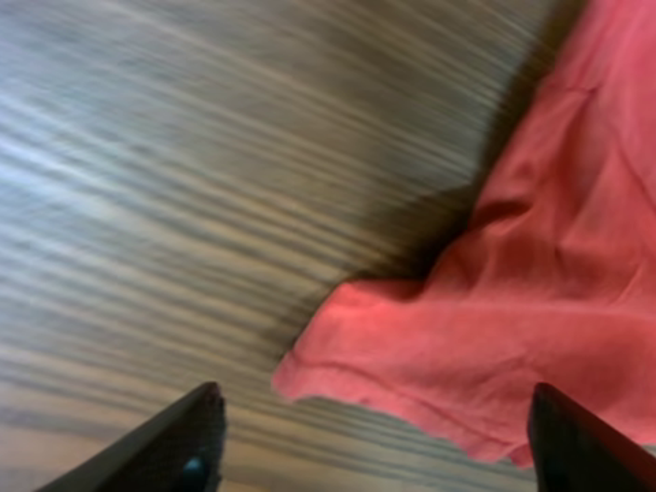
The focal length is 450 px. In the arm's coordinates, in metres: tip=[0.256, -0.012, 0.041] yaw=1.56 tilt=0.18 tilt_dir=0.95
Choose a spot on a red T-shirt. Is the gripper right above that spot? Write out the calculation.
Red T-shirt: pixel (621, 286)
Spot straight below the gripper: (352, 262)
Offset right in the picture ≈ 0.093 m
Offset up in the picture ≈ -0.013 m
Picture right, in the arm's axes = (cos(yaw), sin(yaw)) = (cos(1.56), sin(1.56)) = (0.011, 1.000)
Picture up, in the arm's axes = (-sin(yaw), cos(yaw)) = (-1.000, 0.011)
Move = offset right × picture right + offset up × picture up = 0.093 × (0.011, 1.000) + (-0.013) × (-1.000, 0.011) = (0.014, 0.093) m
Goal = tip + move = (0.256, -0.012) + (0.014, 0.093) = (0.270, 0.081) m
Length of the move = √(0.014² + 0.093²) = 0.094 m
Lined up (within 0.02 m)? 0.094 ≥ 0.02, so no
